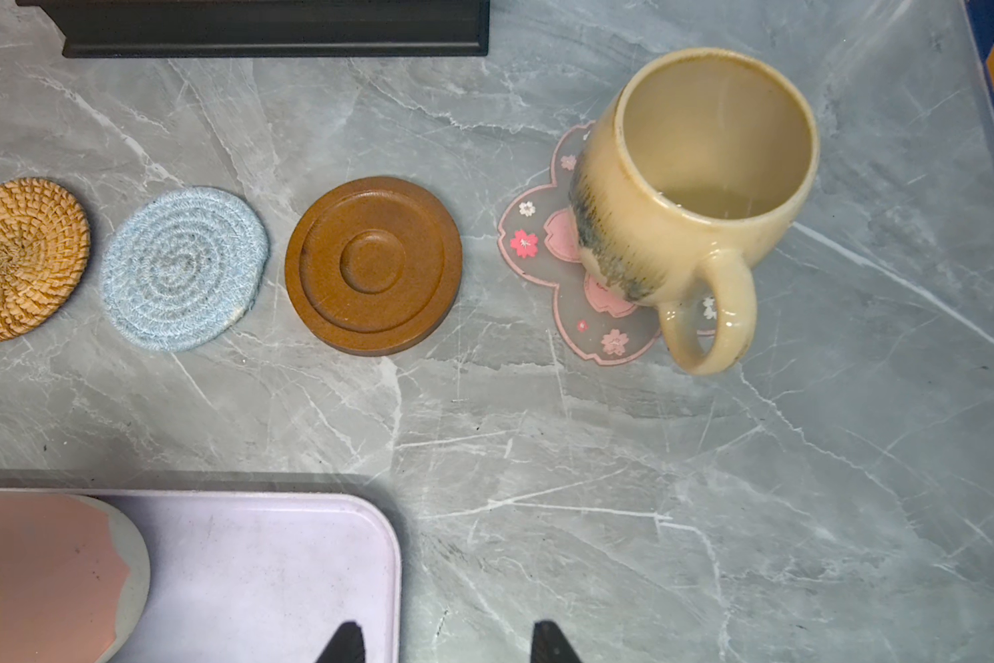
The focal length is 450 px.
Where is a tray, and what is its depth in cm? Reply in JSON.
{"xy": [268, 565], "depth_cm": 24.7}
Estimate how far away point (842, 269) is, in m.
0.27
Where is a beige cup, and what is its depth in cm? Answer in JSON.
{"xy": [695, 171], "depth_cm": 25.4}
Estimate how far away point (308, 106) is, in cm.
31.6
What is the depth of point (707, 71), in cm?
20.9
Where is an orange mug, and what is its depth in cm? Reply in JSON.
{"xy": [19, 596], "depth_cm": 16.7}
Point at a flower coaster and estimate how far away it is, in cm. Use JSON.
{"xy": [606, 326], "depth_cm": 26.7}
